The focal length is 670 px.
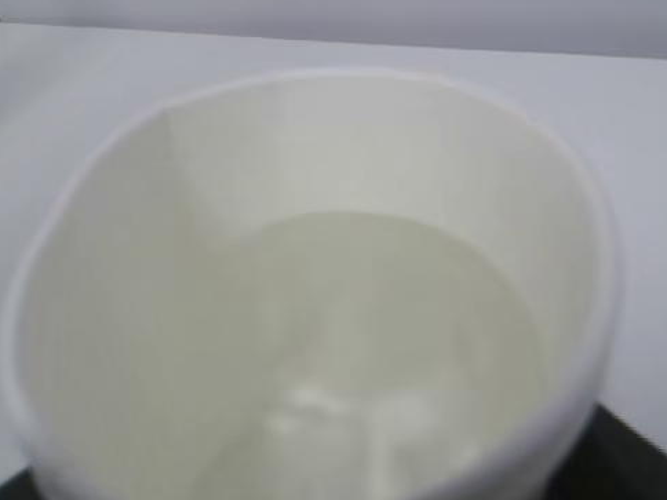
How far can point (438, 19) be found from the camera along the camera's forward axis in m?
0.314

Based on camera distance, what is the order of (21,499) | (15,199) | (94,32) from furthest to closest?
(94,32), (15,199), (21,499)

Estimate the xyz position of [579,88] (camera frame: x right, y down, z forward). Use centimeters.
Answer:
(9.7, -6.4, 26.6)

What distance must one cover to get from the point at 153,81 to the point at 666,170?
0.737 feet

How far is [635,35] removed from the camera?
28.4 centimetres

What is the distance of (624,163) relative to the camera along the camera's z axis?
22.7 centimetres

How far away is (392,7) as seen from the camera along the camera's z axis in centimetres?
31.8

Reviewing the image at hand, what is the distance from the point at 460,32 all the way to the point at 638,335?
0.187m

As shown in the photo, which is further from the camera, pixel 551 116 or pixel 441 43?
pixel 441 43

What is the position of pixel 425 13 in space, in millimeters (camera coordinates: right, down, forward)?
(42, -110, 314)

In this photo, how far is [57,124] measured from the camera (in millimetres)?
304

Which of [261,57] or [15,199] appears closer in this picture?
[15,199]

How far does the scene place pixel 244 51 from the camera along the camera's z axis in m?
0.332

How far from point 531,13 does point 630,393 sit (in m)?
0.193

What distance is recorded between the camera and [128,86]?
32.2cm

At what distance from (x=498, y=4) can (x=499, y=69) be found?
34 mm

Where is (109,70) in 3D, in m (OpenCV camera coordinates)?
(-0.110, -0.088, 0.338)

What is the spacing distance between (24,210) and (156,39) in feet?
0.459

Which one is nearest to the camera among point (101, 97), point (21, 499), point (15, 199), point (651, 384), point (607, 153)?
point (21, 499)

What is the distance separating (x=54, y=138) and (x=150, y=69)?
6.3 cm

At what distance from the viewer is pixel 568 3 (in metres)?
0.287

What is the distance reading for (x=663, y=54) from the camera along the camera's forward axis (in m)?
0.285

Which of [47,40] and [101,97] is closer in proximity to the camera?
[101,97]
